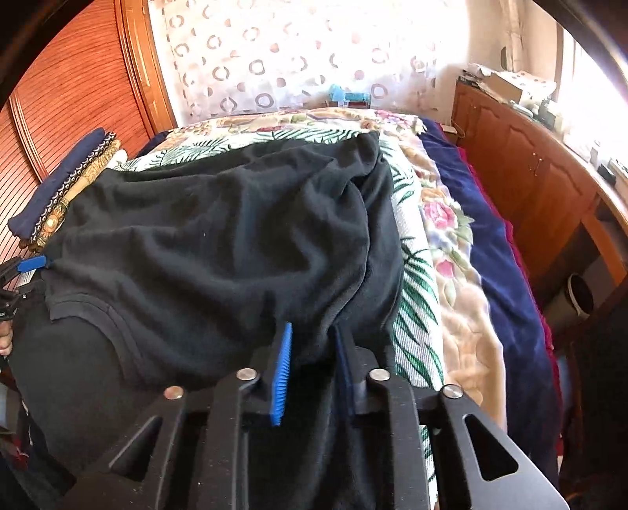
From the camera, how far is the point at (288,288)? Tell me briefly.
The point at (288,288) sits about 15.4 cm away.
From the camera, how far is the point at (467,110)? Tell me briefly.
The point at (467,110) sits about 121.2 cm away.
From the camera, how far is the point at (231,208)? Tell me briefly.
The point at (231,208) sits about 19.6 cm away.
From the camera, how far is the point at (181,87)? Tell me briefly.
The point at (181,87) sits about 143.2 cm away.
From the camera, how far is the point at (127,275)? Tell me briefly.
The point at (127,275) sits about 17.0 cm away.
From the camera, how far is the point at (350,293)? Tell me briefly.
The point at (350,293) sits about 15.0 cm away.
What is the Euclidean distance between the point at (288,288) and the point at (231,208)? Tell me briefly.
9.3 cm or so.
